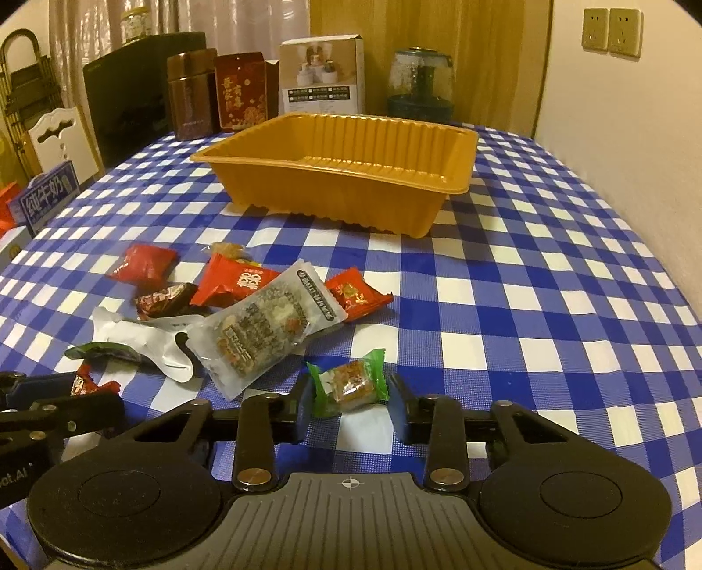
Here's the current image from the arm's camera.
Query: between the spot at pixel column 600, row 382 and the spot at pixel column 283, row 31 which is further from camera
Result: the spot at pixel column 283, row 31
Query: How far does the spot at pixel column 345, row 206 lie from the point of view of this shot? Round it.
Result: 28 centimeters
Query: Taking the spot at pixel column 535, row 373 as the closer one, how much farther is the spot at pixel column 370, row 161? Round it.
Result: 24 centimeters
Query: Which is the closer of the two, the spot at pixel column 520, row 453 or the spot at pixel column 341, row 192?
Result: the spot at pixel column 520, row 453
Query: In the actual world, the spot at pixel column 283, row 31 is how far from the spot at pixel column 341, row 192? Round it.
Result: 144 centimeters
